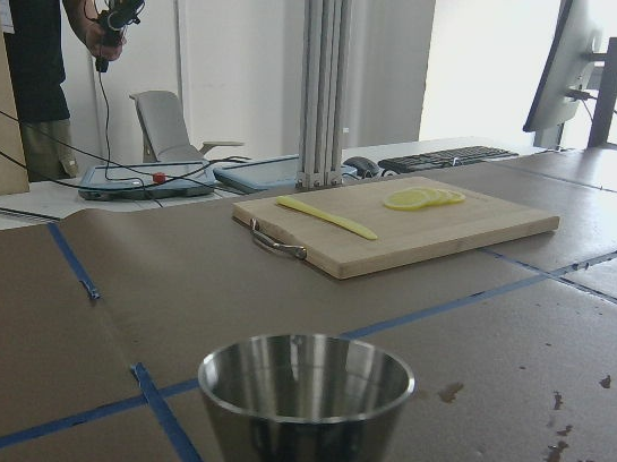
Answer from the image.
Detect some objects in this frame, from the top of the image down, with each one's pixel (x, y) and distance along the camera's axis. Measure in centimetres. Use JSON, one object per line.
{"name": "computer monitor", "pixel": [568, 67], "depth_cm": 116.3}
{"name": "gray office chair", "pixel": [160, 113], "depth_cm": 223.3}
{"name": "black computer mouse", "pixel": [366, 168], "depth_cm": 133.5}
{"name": "yellow lemon slice", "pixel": [436, 196], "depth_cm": 67.9}
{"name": "yellow lemon slice", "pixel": [444, 197], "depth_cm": 68.2}
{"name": "yellow lemon slice", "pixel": [413, 198], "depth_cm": 67.2}
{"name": "yellow knife", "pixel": [289, 202], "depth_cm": 66.0}
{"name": "wooden cutting board", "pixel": [405, 238], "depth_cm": 55.8}

